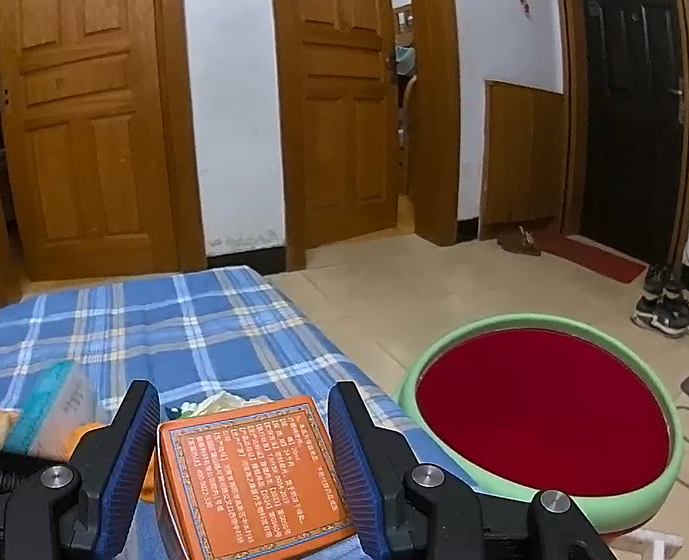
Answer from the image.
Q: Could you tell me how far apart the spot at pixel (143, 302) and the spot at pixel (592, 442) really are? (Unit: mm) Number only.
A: 465
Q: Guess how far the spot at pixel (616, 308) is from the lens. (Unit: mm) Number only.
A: 1640
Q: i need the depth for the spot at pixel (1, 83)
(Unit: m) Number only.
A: 1.371
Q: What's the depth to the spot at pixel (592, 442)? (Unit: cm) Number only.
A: 36.1
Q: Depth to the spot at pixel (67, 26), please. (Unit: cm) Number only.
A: 137.7
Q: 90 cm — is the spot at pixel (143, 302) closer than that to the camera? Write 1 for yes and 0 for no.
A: 1
